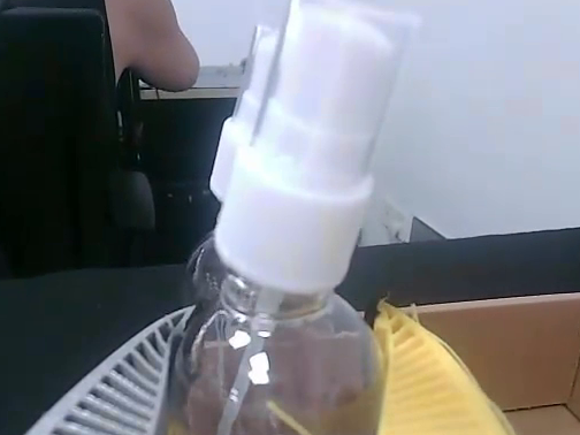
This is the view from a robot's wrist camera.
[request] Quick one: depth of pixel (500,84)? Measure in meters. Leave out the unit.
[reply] 1.044
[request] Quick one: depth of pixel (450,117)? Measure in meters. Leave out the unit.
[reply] 1.209
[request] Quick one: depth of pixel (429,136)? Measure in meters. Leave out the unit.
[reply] 1.302
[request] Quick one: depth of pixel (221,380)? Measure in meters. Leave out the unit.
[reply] 0.096
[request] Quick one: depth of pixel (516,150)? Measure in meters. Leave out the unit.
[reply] 1.011
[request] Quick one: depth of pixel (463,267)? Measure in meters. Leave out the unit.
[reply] 0.371
